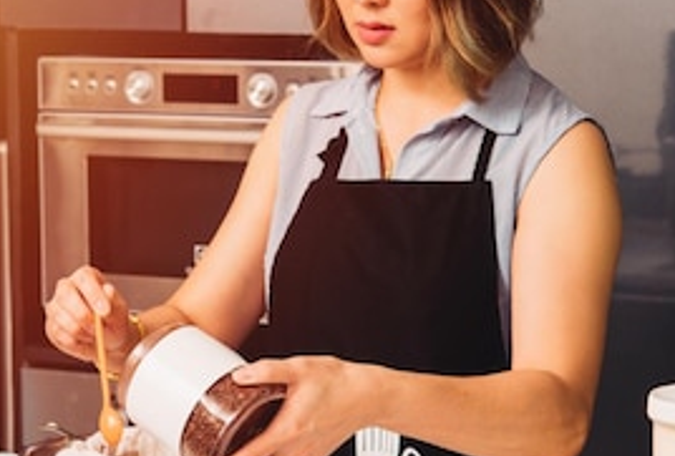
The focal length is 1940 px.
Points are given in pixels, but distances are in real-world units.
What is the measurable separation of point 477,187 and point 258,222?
316mm

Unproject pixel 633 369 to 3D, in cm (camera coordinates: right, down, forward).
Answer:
(45, 22, 298)

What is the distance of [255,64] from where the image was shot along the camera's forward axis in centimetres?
329

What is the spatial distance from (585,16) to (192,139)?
2.44ft

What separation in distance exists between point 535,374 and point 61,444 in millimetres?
498

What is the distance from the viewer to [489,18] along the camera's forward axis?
2.27 meters

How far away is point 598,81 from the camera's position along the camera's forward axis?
297 centimetres

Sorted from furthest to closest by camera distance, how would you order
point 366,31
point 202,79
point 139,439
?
point 202,79 → point 366,31 → point 139,439

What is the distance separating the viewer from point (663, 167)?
2939 mm

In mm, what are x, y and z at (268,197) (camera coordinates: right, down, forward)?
(-89, -39, 2492)

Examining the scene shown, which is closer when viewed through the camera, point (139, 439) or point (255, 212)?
point (139, 439)

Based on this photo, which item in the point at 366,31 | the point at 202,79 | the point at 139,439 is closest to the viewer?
the point at 139,439

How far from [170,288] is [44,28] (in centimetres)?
53

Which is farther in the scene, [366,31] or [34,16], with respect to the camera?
[34,16]

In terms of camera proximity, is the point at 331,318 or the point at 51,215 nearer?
the point at 331,318

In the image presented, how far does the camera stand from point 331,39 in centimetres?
242

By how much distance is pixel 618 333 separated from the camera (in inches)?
118

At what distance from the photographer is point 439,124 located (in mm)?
2368

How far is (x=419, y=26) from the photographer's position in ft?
7.45

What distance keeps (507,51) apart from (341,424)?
776mm

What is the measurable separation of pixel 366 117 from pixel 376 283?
0.70ft

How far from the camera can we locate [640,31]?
2940 mm

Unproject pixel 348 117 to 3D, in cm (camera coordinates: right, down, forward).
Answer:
(1, -14, 246)
